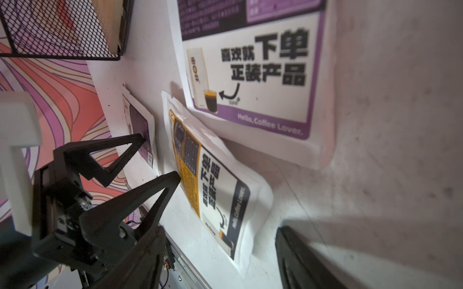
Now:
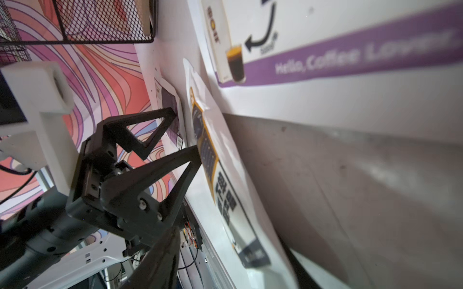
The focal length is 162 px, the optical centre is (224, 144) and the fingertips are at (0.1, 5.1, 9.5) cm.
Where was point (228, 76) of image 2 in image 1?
[203, 105]
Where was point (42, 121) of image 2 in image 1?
[11, 155]
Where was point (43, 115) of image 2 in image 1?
[13, 149]
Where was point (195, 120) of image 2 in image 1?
[176, 131]
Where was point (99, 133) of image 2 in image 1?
[60, 161]
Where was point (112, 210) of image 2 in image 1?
[95, 242]
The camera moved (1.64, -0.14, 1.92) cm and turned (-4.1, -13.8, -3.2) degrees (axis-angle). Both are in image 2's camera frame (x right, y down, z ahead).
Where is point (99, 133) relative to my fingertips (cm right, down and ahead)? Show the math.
Match in image 1: (60, 161)
Lens distortion: small
Without the rotation = (60, 161) rotated by (4.1, 13.8, 3.2) degrees = (125, 141)
Shift in x = 125 - 99 = 26 px
Pixels from centre = 125 - 224 = -99 px
Depth = (focal length * move right - pixels from centre * move ahead) / shift = (162 * 1.64 - (-99) * 1.92) / 26 = (265.68 - (-190.08)) / 26 = 455.76 / 26 = 17.5 cm
Right of the camera = (x - centre x) * depth / focal length = (99 - 224) * 17.5 / 162 = -13.5 cm
Down from the camera = (y - centre y) * depth / focal length = (133 - 144) * 17.5 / 162 = -1.2 cm
From the fingertips = (right, down, depth) - fingertips = (-13.5, -1.2, 17.5) - (0.1, 5.1, 9.5) = (-13.6, -6.3, 8.0) cm
Between the fingers? no
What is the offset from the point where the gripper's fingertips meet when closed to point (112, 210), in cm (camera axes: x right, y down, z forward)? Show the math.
Match in image 1: (95, 242)
Lens distortion: small
Without the rotation = (95, 242) rotated by (4.1, 13.8, 3.2) degrees = (149, 210)
Shift in x = 149 - 112 = 37 px
Pixels from centre = 149 - 224 = -75 px
Depth = (focal length * move right - pixels from centre * move ahead) / shift = (162 * 1.64 - (-75) * 1.92) / 37 = (265.68 - (-144)) / 37 = 409.68 / 37 = 11.1 cm
Right of the camera ~ -7.7 cm
Down from the camera ~ 4.2 cm
From the fingertips = (right, down, depth) - fingertips = (-7.7, 4.2, 11.1) - (0.1, 5.1, 9.5) = (-7.8, -0.9, 1.6) cm
Between the fingers? no
